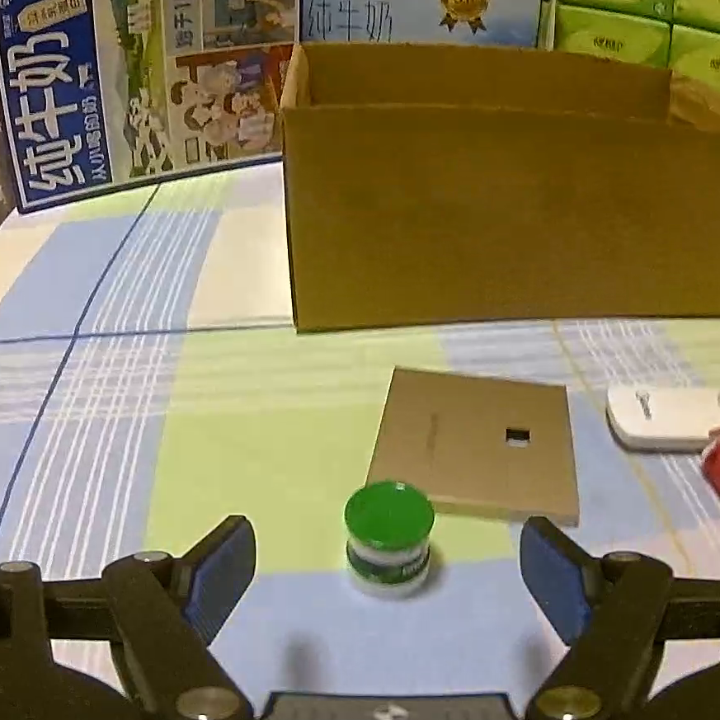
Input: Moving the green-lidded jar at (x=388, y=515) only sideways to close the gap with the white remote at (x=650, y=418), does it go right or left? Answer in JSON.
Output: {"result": "right"}
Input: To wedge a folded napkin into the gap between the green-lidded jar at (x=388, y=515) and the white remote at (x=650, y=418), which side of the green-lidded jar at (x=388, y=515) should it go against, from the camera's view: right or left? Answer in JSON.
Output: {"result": "right"}
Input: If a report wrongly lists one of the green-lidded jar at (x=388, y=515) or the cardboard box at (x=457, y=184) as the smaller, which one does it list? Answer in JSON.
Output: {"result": "the cardboard box"}
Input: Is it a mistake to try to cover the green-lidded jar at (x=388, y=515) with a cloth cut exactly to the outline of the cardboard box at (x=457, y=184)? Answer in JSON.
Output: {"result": "no"}
